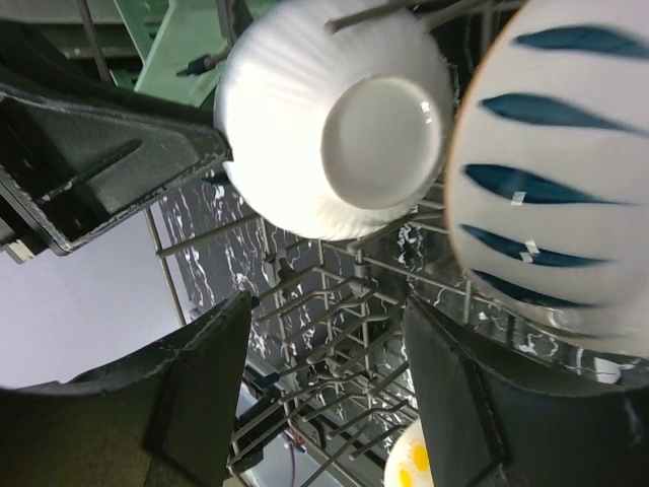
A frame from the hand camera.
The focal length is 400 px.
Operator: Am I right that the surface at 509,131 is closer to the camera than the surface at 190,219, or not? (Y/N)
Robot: Y
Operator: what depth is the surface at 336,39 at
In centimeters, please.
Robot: approximately 15.4 cm
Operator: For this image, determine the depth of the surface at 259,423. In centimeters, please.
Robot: approximately 59.5 cm
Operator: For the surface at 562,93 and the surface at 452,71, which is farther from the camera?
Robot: the surface at 452,71
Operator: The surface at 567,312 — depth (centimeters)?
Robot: approximately 9.5 cm
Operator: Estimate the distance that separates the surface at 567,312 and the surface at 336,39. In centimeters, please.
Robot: approximately 12.6 cm
